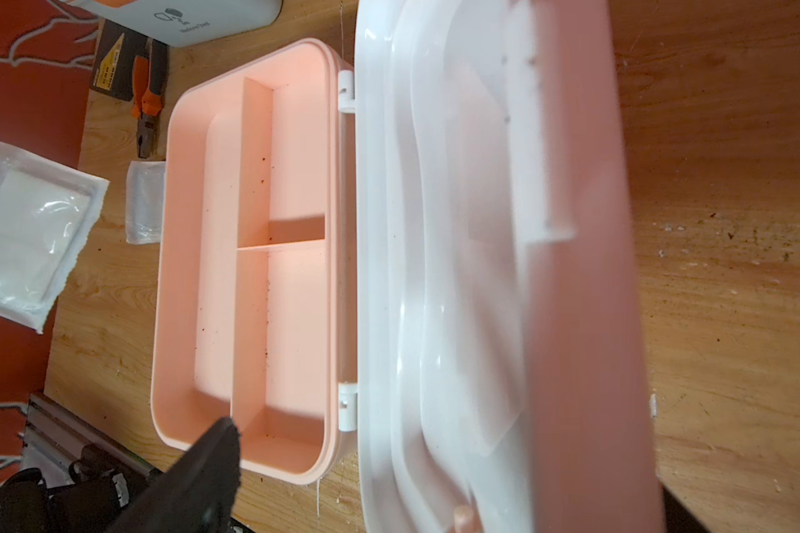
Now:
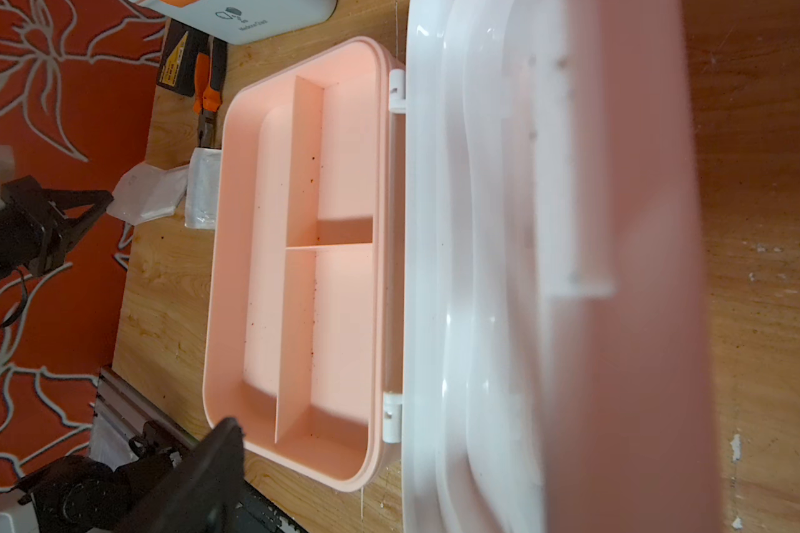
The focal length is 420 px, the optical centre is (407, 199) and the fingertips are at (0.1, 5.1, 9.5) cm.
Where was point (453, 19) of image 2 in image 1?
[401, 24]
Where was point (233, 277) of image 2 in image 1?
[179, 281]
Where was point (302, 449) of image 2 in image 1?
[258, 449]
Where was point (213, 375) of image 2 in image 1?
[161, 386]
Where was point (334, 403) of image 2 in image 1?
[289, 401]
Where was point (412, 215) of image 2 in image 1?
[364, 210]
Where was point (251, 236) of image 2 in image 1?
[200, 239]
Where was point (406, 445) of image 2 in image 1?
[362, 432]
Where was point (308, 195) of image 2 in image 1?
[259, 195]
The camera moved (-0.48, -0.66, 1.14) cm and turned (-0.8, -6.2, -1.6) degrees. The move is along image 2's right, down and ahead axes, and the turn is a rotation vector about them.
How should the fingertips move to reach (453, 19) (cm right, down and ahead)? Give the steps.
Same point in image 1: (401, 24)
Lens distortion: small
Without the rotation = (401, 24) rotated by (0.8, 6.2, 1.6) degrees = (452, 17)
Shift in y = 17 − 19 = -2 px, too small to triangulate
Depth by eye ≈ 19.4 cm
Right of the camera ≈ 2.1 cm
Down from the camera ≈ -7.8 cm
From the fingertips = (right, down, depth) − fingertips = (2.1, -7.8, 19.4) − (0.1, 5.1, 9.5) = (2.0, -12.9, 9.9) cm
Is that point where the fingertips would close? no
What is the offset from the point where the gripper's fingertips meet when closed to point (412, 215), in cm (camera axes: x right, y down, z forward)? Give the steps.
Same point in image 1: (364, 210)
Lens distortion: small, but non-square pixels can throw off triangulation
Depth by eye ≈ 21.3 cm
Right of the camera = (x − centre x) × depth ÷ focal length = (412 − 407) × 21.3 ÷ 420 = 0.3 cm
Down from the camera = (y − centre y) × depth ÷ focal length = (215 − 199) × 21.3 ÷ 420 = 0.8 cm
From the fingertips = (right, down, depth) − fingertips = (0.3, 0.8, 21.3) − (0.1, 5.1, 9.5) = (0.2, -4.3, 11.8) cm
Is that point where the fingertips would close? no
